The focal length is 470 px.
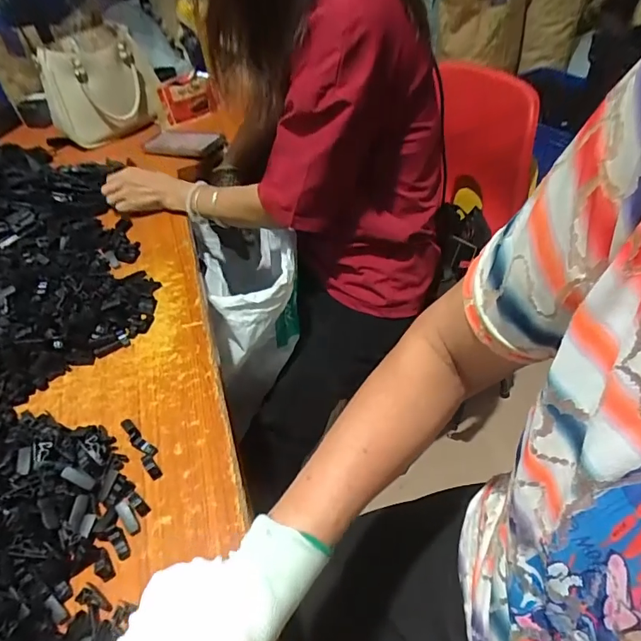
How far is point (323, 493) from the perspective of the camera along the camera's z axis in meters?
0.324

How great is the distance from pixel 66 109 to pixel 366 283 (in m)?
0.737

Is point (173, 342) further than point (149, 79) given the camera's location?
No

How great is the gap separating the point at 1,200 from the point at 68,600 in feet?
2.152

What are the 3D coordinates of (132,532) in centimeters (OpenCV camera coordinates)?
(-16.6, 19.2, 41.9)

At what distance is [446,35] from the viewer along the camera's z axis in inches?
68.55

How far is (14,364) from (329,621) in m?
0.454

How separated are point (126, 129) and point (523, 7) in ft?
4.466

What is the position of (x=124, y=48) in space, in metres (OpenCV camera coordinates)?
(-0.387, -0.540, 1.048)

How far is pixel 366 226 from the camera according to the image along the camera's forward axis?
0.696m

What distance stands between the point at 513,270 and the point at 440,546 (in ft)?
1.175

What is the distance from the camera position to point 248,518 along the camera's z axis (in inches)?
16.32

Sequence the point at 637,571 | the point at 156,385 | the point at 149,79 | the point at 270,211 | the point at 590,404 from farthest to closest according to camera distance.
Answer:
the point at 149,79
the point at 270,211
the point at 156,385
the point at 590,404
the point at 637,571

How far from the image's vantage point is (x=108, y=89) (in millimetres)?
1048

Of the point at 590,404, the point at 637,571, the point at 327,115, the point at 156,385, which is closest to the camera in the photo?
the point at 637,571

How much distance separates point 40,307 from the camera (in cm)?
61.7

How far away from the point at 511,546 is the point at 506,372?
0.136 m

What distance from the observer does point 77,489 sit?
0.440 meters

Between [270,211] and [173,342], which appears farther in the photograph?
[270,211]

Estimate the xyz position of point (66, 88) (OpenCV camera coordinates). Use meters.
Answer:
(-0.489, -0.446, 1.020)

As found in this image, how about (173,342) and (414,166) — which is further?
(414,166)

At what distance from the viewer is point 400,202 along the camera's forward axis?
0.728 metres

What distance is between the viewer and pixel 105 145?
3.497ft
